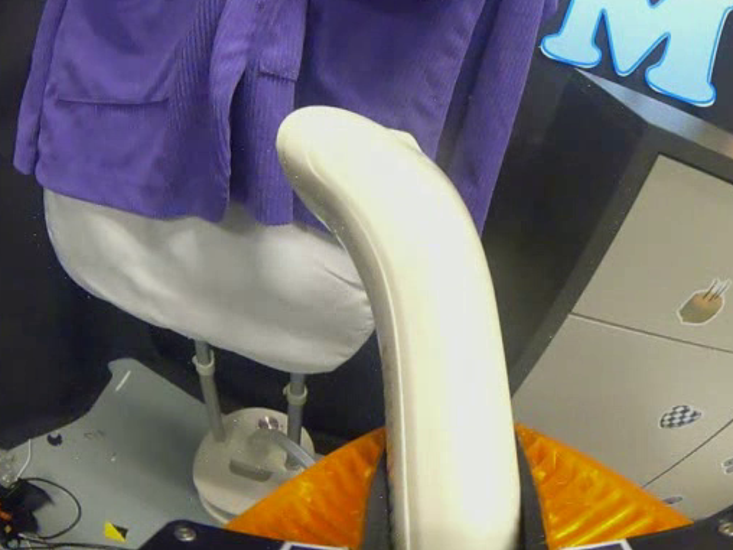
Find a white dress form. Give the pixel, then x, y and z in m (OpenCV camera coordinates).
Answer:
(209, 269), at (-0.117, -0.003, 0.340)

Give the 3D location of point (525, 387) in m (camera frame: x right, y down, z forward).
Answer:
(0.134, 0.115, 0.385)

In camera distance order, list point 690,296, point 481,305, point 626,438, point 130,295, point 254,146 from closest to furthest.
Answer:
point 481,305, point 254,146, point 690,296, point 130,295, point 626,438

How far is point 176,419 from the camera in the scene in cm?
107.9

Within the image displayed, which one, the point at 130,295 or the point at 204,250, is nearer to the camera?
the point at 204,250

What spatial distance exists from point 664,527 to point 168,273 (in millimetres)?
357

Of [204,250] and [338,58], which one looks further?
[204,250]

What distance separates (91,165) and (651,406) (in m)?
0.54

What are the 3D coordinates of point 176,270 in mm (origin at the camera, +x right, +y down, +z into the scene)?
(-148, -1, 347)

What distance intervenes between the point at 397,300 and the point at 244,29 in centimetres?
21.2

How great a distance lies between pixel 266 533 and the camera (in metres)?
0.09

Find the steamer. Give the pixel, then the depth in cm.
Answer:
[427,339], 11.2 cm

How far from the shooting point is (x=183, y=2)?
25.0 cm

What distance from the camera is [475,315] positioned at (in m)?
0.12

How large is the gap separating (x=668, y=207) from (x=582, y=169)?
8.5 cm

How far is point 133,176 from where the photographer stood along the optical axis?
30.6 centimetres

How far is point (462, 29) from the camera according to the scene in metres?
0.24

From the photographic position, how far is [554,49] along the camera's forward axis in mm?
686

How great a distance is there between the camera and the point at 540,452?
115 mm
